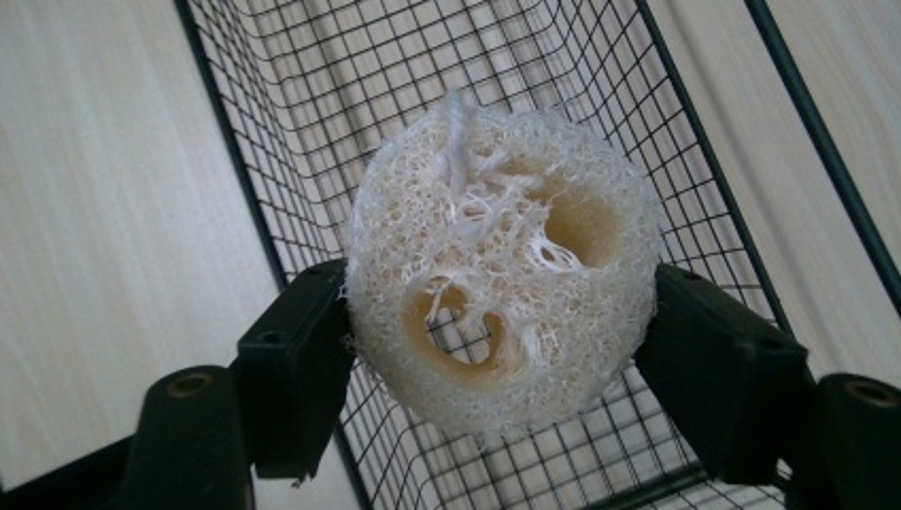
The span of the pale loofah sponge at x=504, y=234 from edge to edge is 5.0 cm.
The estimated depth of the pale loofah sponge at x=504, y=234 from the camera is 7.0 cm.
